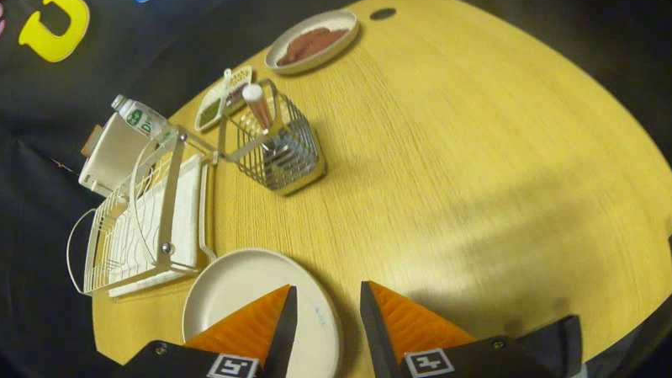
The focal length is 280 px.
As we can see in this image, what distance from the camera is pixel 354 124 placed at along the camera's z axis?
0.316 metres

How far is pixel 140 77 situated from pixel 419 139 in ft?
2.636

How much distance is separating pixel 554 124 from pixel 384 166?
0.582 ft

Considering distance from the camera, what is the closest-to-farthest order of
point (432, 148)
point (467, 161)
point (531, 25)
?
point (467, 161), point (432, 148), point (531, 25)

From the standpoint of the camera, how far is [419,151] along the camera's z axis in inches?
9.93

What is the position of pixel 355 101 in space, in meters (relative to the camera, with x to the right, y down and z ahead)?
(0.025, -0.129, 0.338)

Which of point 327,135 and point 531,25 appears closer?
point 327,135

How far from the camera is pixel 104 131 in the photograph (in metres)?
0.462

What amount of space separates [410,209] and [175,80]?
78.3cm

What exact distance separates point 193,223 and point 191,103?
1.652 feet

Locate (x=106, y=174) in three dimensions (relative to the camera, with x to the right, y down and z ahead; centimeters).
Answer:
(-49.5, -3.0, 44.2)

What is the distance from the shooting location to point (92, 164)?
411mm

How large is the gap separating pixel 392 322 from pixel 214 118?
1.710ft

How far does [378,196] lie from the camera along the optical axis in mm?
251

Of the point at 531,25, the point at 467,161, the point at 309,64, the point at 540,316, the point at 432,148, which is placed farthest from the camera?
the point at 531,25

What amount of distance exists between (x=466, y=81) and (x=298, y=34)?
413mm

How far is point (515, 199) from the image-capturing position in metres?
0.183

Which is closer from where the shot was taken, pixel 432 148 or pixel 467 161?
pixel 467 161

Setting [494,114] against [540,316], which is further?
[494,114]

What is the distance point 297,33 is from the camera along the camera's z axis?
0.505 m

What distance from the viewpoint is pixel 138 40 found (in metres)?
0.497

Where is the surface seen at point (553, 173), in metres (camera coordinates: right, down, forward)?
(0.177, -0.012, 0.172)

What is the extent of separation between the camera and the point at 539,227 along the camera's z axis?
0.534 ft
